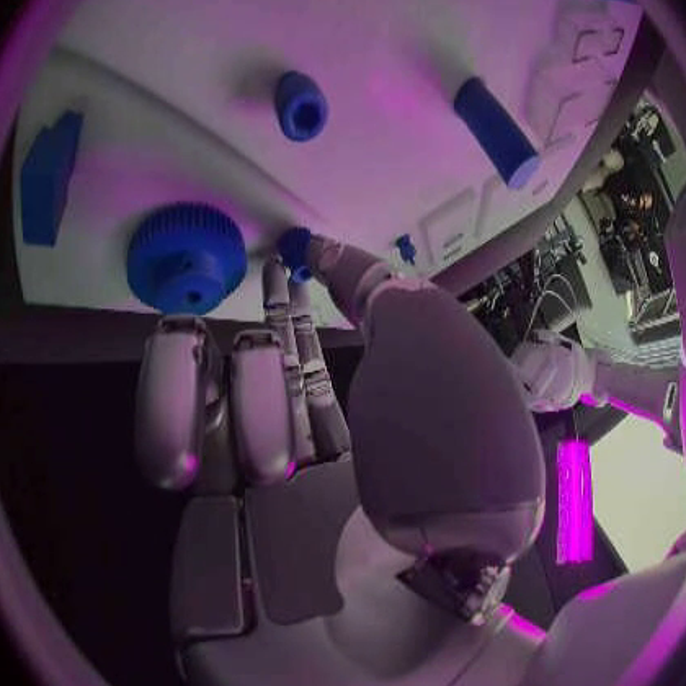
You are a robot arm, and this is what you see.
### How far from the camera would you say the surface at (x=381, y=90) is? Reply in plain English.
That's 57 mm.

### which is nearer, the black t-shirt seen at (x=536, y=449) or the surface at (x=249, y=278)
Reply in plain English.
I don't see any black t-shirt in this image.

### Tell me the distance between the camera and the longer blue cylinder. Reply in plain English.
That's 54 mm.

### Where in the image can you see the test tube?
I can't answer that: there isn't a test tube in the photo.

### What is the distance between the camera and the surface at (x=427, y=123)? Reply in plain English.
Roughly 74 mm.

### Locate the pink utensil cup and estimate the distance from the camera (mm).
I don't see any pink utensil cup in this image.

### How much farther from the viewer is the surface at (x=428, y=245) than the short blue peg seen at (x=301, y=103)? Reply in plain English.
Around 164 mm deeper.

